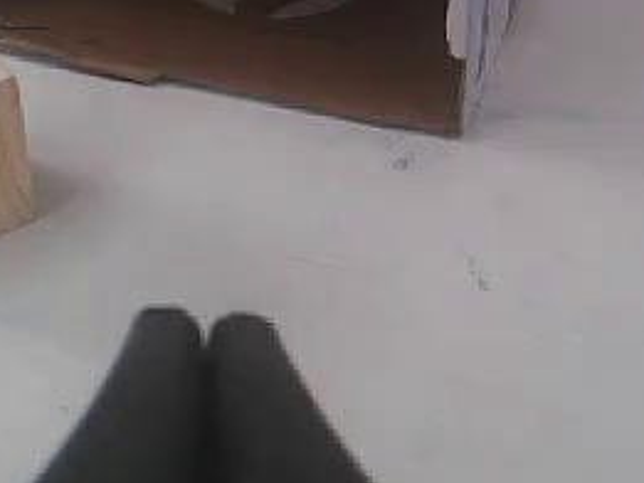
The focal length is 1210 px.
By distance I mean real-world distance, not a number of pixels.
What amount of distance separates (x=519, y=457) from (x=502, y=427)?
0.011 meters

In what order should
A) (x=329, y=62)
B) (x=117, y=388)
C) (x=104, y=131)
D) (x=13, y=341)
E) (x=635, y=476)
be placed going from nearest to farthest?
(x=117, y=388)
(x=635, y=476)
(x=13, y=341)
(x=104, y=131)
(x=329, y=62)

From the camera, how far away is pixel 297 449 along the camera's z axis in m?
0.093

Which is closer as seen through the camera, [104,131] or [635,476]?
[635,476]

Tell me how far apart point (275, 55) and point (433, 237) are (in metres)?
0.132

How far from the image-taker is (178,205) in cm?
44.1

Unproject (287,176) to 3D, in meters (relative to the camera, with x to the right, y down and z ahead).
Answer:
(-0.013, -0.024, 0.457)

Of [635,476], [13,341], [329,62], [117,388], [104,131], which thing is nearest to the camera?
[117,388]

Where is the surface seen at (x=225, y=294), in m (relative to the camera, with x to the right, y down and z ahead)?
(-0.032, 0.017, 0.404)

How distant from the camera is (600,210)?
0.446 metres

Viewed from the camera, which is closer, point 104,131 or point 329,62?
point 104,131

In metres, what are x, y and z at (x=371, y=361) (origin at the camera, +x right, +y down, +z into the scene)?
(0.015, 0.036, 0.383)

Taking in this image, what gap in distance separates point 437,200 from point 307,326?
0.082 m

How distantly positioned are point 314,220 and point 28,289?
103mm

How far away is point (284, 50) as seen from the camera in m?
0.524

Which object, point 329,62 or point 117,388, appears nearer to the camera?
point 117,388

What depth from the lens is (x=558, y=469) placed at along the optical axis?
354mm

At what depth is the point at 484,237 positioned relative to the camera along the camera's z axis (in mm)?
432

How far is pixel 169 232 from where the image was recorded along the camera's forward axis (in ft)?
1.404

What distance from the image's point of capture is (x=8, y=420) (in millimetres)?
360

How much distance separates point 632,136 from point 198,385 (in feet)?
1.335

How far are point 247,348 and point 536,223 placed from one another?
0.340 metres

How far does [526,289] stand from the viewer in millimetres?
411
